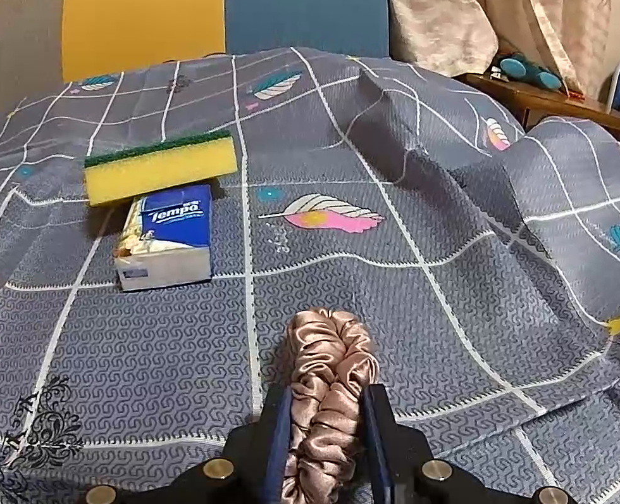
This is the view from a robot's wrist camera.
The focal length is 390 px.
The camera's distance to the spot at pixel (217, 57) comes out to 65 centimeters.
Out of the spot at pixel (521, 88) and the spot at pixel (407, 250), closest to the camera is the spot at pixel (407, 250).
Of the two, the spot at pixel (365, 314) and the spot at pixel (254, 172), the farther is the spot at pixel (254, 172).
